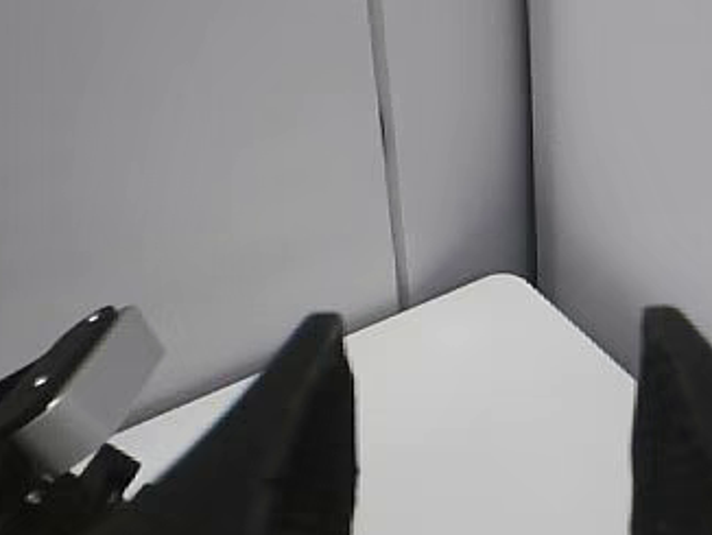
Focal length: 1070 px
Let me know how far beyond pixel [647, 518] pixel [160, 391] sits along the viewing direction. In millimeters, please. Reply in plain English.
About 832 millimetres.

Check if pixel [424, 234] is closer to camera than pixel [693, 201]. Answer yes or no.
No.

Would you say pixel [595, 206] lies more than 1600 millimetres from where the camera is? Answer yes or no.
No.

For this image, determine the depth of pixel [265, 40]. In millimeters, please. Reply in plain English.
Depth: 819 millimetres.

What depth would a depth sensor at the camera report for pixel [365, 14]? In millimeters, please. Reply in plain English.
Roughly 849 millimetres from the viewpoint.

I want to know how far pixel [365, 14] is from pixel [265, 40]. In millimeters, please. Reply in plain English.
About 87 millimetres.

